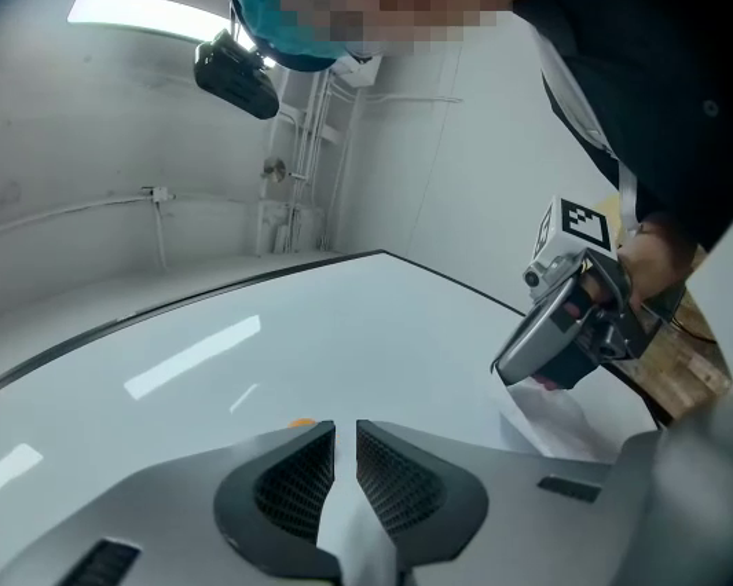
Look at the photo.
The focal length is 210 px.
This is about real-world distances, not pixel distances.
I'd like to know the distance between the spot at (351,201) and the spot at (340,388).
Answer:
In the real scene, the spot at (351,201) and the spot at (340,388) are separated by 246 centimetres, point to point.
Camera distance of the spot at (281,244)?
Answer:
The camera's distance to the spot at (281,244) comes out to 190 centimetres.
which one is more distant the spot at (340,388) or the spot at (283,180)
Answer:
Of the spot at (340,388) and the spot at (283,180), the one sitting further away is the spot at (283,180).
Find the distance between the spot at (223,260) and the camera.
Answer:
The depth of the spot at (223,260) is 142 centimetres.
